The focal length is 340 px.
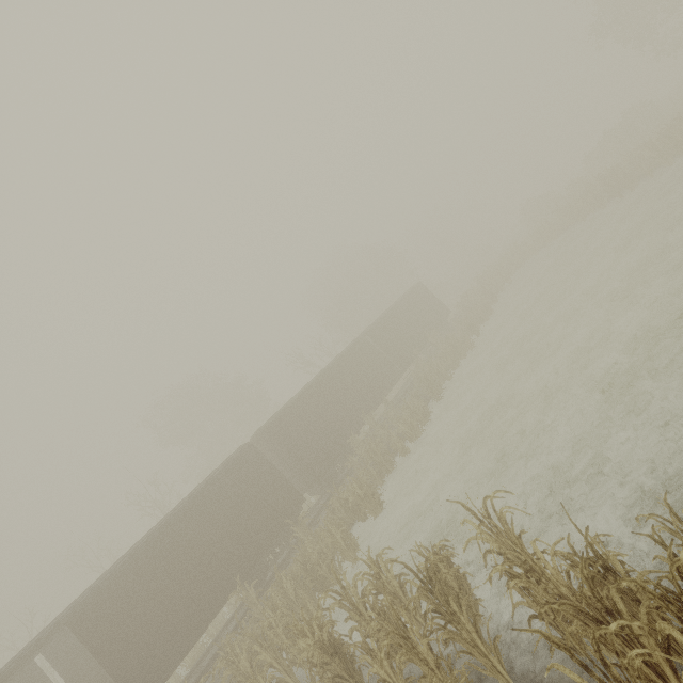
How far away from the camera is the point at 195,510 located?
13.5 metres

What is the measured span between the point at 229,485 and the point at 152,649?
5344 mm

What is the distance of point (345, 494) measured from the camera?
12.9 m

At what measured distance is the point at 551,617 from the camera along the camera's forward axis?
4297 millimetres

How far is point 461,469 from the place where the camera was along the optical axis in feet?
37.9

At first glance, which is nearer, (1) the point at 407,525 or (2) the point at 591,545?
(2) the point at 591,545

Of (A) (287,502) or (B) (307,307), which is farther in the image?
(B) (307,307)

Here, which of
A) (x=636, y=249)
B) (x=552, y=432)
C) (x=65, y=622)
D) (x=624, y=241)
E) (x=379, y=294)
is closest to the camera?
(x=552, y=432)

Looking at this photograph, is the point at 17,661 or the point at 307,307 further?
the point at 307,307

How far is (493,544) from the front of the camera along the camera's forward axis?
5.22m

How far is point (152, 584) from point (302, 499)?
6.14m

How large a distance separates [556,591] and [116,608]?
13.3 meters

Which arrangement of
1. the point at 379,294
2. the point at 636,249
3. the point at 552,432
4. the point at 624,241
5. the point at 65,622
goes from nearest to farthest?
the point at 552,432, the point at 65,622, the point at 636,249, the point at 624,241, the point at 379,294

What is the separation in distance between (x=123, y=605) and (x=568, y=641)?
1351cm

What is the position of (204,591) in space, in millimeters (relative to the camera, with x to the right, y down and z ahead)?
(-4938, 9011, 12297)

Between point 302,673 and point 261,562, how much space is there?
5.56 m

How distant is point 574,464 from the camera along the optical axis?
25.0 feet

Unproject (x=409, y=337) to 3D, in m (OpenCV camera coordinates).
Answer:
(4.85, -0.27, 24.45)

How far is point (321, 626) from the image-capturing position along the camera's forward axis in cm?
702

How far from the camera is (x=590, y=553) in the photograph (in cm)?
557

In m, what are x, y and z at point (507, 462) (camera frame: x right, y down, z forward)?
(4.73, 3.45, 9.73)

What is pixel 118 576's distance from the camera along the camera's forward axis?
11508 millimetres
